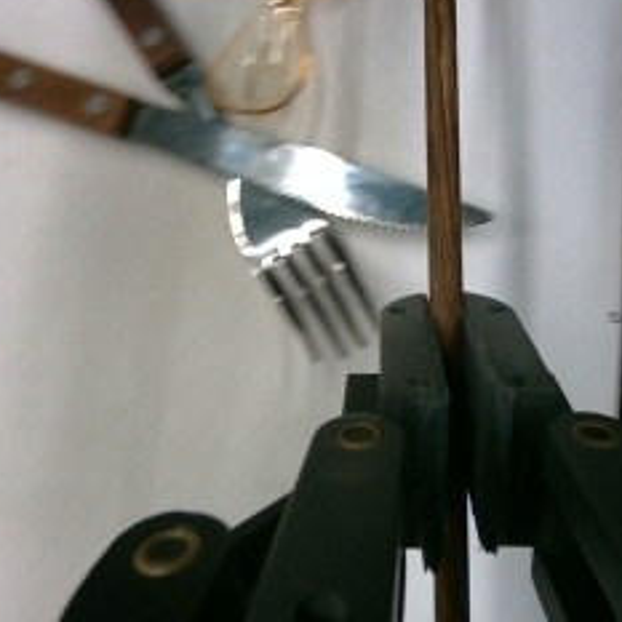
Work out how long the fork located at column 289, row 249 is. 5.5 cm.
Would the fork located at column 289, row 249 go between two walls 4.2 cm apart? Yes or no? Yes.
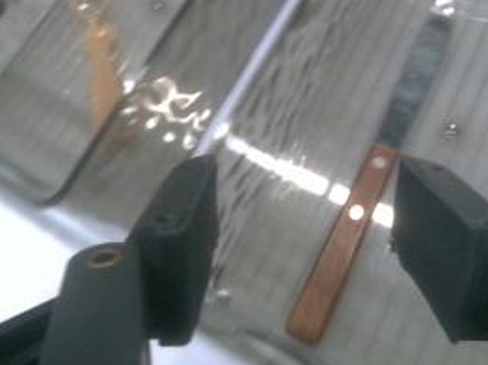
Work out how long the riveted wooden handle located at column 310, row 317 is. 10.2 cm.
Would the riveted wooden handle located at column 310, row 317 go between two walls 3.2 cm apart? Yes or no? Yes.
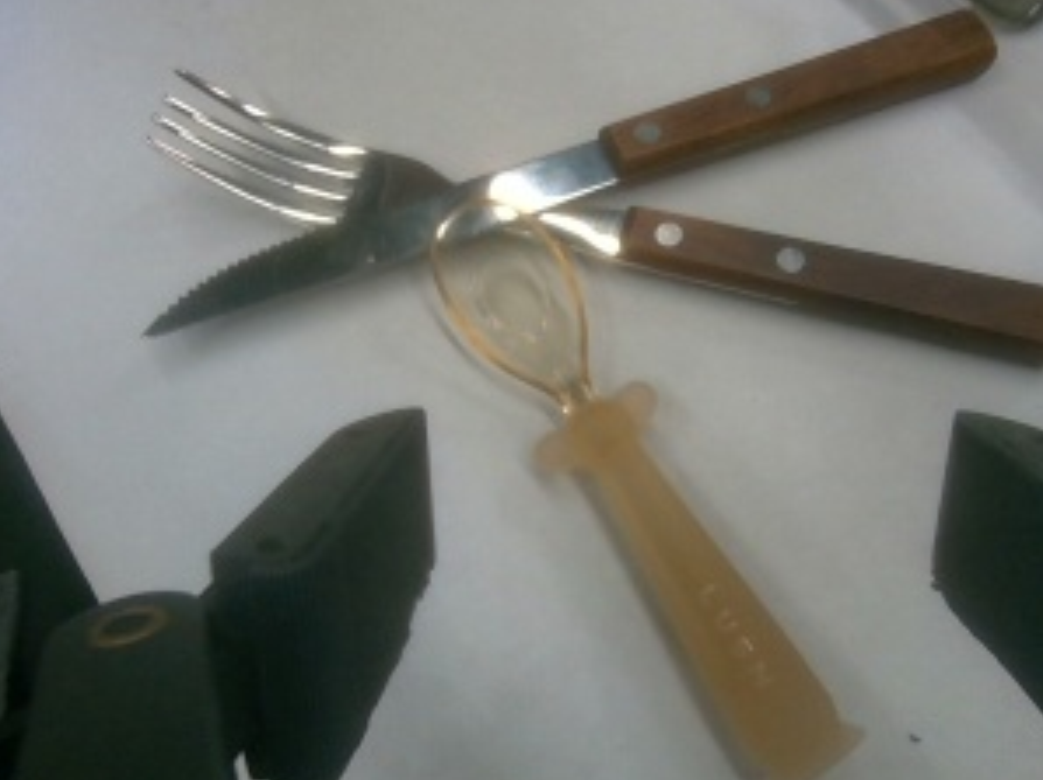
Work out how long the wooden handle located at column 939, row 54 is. 9.6 cm.
